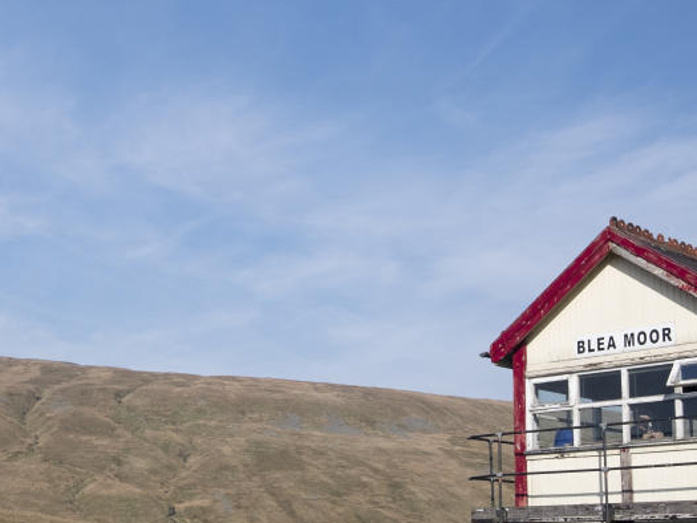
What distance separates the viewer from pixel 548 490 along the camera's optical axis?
1928cm

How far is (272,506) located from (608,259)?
3699cm

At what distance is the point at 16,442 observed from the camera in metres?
62.8

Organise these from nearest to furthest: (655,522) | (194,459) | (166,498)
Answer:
1. (655,522)
2. (166,498)
3. (194,459)

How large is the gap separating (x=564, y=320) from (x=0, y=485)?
1508 inches

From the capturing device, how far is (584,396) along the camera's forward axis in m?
19.5

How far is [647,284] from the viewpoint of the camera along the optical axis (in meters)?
18.8

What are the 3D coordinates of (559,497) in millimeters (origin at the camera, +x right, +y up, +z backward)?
(3564, -3999, -19113)

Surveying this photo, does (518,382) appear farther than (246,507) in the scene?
No

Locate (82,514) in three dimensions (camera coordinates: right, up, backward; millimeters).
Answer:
(-11381, -10846, -47456)

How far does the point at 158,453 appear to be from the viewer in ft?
207

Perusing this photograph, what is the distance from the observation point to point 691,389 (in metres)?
17.9

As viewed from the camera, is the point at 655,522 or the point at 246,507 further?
the point at 246,507

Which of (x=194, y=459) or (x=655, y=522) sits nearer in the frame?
(x=655, y=522)

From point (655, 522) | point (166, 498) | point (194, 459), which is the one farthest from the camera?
point (194, 459)

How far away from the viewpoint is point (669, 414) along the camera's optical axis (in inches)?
717

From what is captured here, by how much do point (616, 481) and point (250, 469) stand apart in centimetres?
4376

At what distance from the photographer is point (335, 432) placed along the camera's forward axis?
78798 mm

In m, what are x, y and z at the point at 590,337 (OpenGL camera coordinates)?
(4.13, -1.31, -19.34)

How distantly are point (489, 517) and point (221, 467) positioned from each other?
4255 centimetres

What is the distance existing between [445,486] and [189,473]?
556 inches

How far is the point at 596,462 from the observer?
18756mm

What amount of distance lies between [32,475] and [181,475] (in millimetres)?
7870
